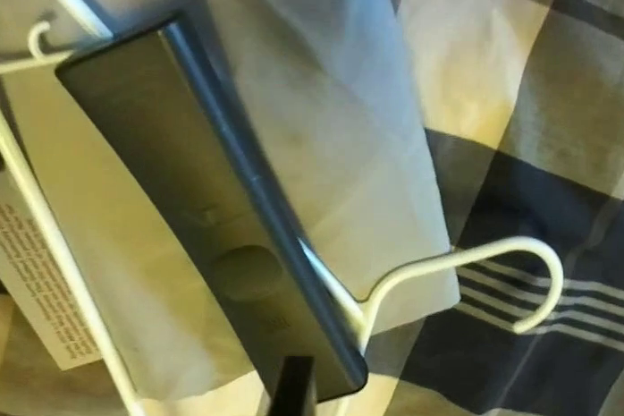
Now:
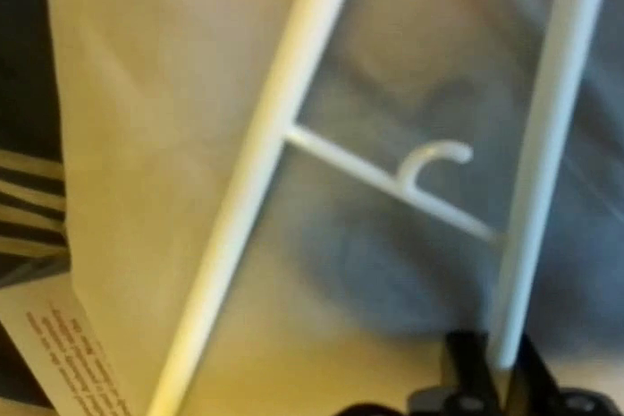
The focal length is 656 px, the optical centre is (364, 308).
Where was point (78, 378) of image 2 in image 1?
[12, 248]
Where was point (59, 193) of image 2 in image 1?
out of view
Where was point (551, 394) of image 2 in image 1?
on the gripper
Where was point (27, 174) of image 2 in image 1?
out of view
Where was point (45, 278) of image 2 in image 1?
out of view
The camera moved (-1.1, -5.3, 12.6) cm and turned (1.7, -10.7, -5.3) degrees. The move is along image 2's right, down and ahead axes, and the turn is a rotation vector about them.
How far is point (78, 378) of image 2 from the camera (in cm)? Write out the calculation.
In image 1: (12, 248)
Lens distortion: small
Corrected for the turn = (12, 248) rotated by (-1.7, 10.7, 5.3) degrees = (163, 247)
Disparity in y = 247 - 378 = -131 px
Pixels from centre = 247 - 308 = -61 px
Depth = (focal length · move down - pixels from centre · move ahead) / disparity = (656 · (-5.3) - (-61) · 12.6) / (-131) = (-3476.8 - (-768.6)) / (-131) = -2708.2 / (-131) = 20.7 cm
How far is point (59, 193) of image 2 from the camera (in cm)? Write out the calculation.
In image 1: out of view, so can't triangulate
Depth by eye ≈ 21.8 cm
